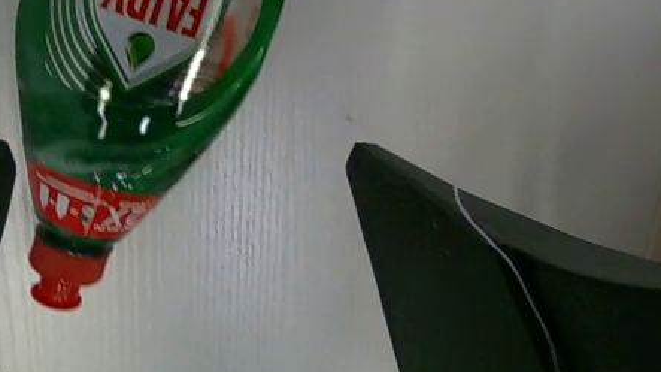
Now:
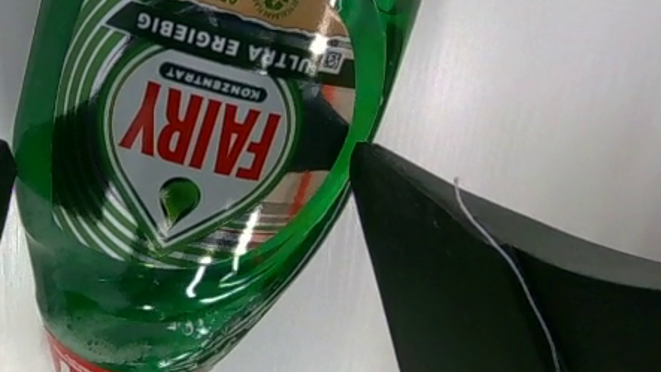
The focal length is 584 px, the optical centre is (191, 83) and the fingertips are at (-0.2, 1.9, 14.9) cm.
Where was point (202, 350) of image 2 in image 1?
[152, 172]
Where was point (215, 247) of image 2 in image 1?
[165, 91]
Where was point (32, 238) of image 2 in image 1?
[27, 89]
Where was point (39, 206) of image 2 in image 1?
[35, 59]
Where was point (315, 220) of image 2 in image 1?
[237, 83]
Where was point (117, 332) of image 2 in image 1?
[87, 151]
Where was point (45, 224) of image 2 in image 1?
[39, 73]
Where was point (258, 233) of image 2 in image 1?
[196, 84]
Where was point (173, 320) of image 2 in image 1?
[132, 145]
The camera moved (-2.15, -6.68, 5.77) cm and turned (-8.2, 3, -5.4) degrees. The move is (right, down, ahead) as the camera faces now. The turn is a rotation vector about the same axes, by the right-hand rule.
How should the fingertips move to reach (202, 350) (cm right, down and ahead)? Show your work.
Same point in image 1: (152, 172)
Lens distortion: small
Without the rotation = (152, 172) rotated by (8.2, -3, 5.4) degrees = (117, 83)
Disparity in y = 83 - 350 = -267 px
Pixels from centre = 83 - 83 = 0 px
Depth = (focal length · move down - pixels from centre · move ahead) / disparity = (584 · (-6.68) - 0 · 5.77) / (-267) = (-3901.12 - 0) / (-267) = -3901.12 / (-267) = 14.6 cm
Right of the camera = (x - centre x) · depth / focal length = (202 - 191) · 14.6 / 584 = 0.3 cm
Down from the camera = (y - centre y) · depth / focal length = (350 - 83) · 14.6 / 584 = 6.7 cm
From the fingertips = (right, down, depth) - fingertips = (0.3, 6.7, 14.6) - (-0.2, 1.9, 14.9) = (0.5, 4.8, -0.3) cm
Would the fingertips close on that exact spot? no
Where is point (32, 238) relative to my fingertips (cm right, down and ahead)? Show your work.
Same point in image 1: (27, 89)
Lens distortion: small
Without the rotation = (27, 89) rotated by (8.2, -3, 5.4) degrees = (-4, -13)
Disparity in y = -13 - 238 = -251 px
Pixels from centre = -13 - 83 = -96 px
Depth = (focal length · move down - pixels from centre · move ahead) / disparity = (584 · (-6.68) - (-96) · 5.77) / (-251) = (-3901.12 - (-553.92)) / (-251) = -3347.2 / (-251) = 13.3 cm
Right of the camera = (x - centre x) · depth / focal length = (32 - 191) · 13.3 / 584 = -3.6 cm
Down from the camera = (y - centre y) · depth / focal length = (238 - 83) · 13.3 / 584 = 3.5 cm
From the fingertips = (right, down, depth) - fingertips = (-3.6, 3.5, 13.3) - (-0.2, 1.9, 14.9) = (-3.4, 1.6, -1.6) cm
Would the fingertips close on that exact spot? maybe
